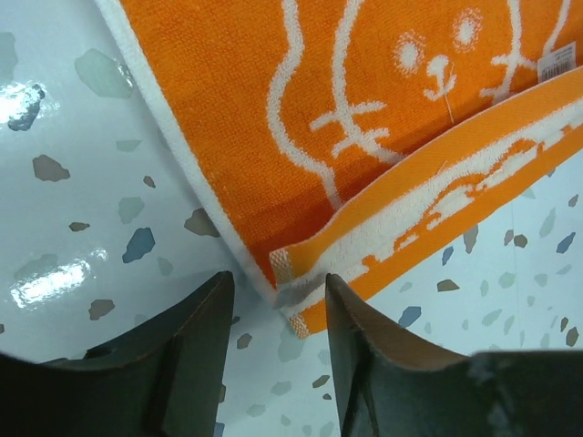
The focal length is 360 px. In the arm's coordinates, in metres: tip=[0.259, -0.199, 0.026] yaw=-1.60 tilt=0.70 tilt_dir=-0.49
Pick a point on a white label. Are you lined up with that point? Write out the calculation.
White label: pixel (557, 63)
Spot straight below the gripper: (275, 277)
Offset right in the image ≈ 0.161 m
Offset up in the image ≈ 0.099 m
Image right, in the arm's axes = (cos(yaw), sin(yaw)) = (cos(-1.60), sin(-1.60)) = (-0.029, -1.000)
Image up, in the arm's axes = (-sin(yaw), cos(yaw)) = (1.000, -0.029)
Move = offset right * image right + offset up * image up = 0.161 * (-0.029, -1.000) + 0.099 * (1.000, -0.029) = (0.094, -0.164) m
Goal = tip + move = (0.259, -0.199) + (0.094, -0.164) = (0.353, -0.363) m
Length of the move = sqrt(0.094^2 + (-0.164)^2) = 0.189 m
Lined up (within 0.02 m)? 0.189 >= 0.02, so no
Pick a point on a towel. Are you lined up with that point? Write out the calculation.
Towel: pixel (342, 134)
Spot straight below the gripper: (275, 277)
Offset right in the image ≈ 0.031 m
Offset up in the image ≈ 0.059 m
Image right, in the arm's axes = (cos(yaw), sin(yaw)) = (cos(-1.60), sin(-1.60)) = (-0.029, -1.000)
Image up, in the arm's axes = (-sin(yaw), cos(yaw)) = (1.000, -0.029)
Move = offset right * image right + offset up * image up = 0.031 * (-0.029, -1.000) + 0.059 * (1.000, -0.029) = (0.058, -0.033) m
Goal = tip + move = (0.259, -0.199) + (0.058, -0.033) = (0.317, -0.232) m
Length of the move = sqrt(0.058^2 + (-0.033)^2) = 0.067 m
Lined up (within 0.02 m)? 0.067 >= 0.02, so no
